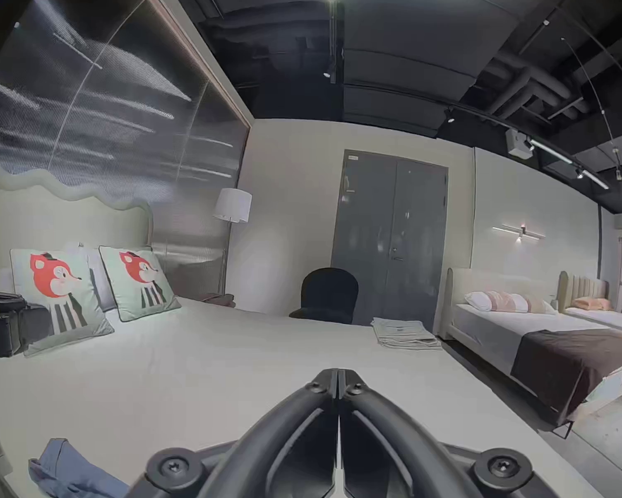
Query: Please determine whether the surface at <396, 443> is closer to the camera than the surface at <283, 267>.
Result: Yes
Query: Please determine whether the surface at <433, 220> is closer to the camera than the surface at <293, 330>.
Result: No
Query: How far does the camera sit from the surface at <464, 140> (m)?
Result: 2.74
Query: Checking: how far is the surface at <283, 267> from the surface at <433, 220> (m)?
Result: 2.01
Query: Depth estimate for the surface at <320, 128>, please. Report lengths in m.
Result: 2.96
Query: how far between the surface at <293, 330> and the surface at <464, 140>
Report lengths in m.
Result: 3.49
